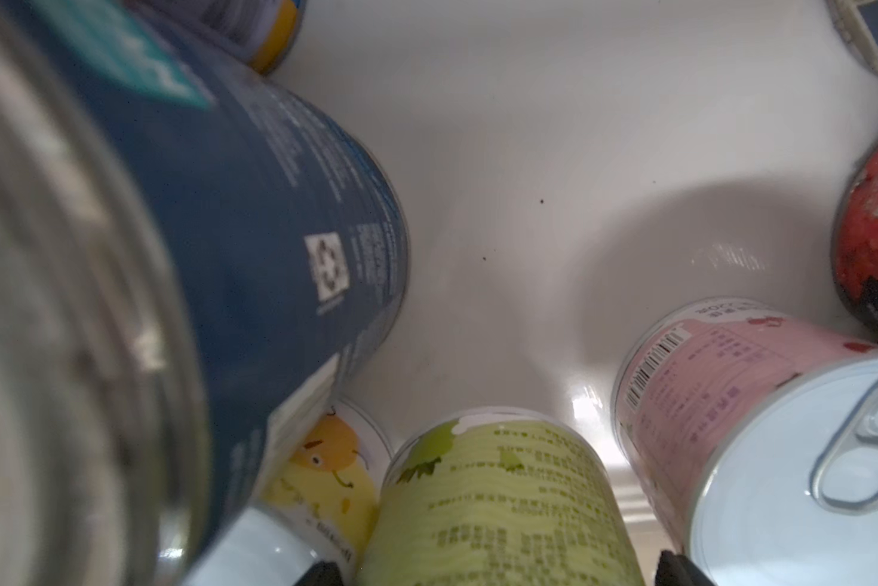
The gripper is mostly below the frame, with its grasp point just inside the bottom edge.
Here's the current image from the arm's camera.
Input: need the TCP aimed at the green-labelled tin at pixel (490, 508), camera frame up or down? Reply in plain English.
Output: Up, as the camera sees it.
Input: Do the fingers need to come up or go down in the wrist cam's view to aim at the white perforated basket at pixel (522, 103)? Reply in plain English.
Output: Nudge it up.
Input: How far left/right must the TCP travel to sit in line with the green-labelled tin at pixel (490, 508)? Reply in plain English.
Output: 0.2 centimetres to the left to line up with the green-labelled tin at pixel (490, 508).
Input: Project the fingertip-to-white perforated basket at pixel (522, 103) vector onto the approach axis: how long is it? Reply in plain English.
Output: Around 7.3 centimetres forward.
Input: how far is the white perforated basket at pixel (522, 103) off the gripper centerline, left or right? Reply in plain English.
Output: It's 0.7 centimetres to the right.
